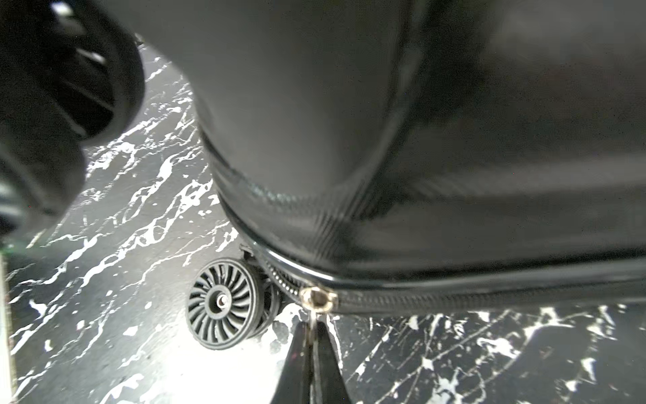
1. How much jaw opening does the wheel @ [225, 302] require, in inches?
About 2.3 inches across.
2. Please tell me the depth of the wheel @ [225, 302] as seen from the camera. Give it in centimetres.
That's 16.1 centimetres.
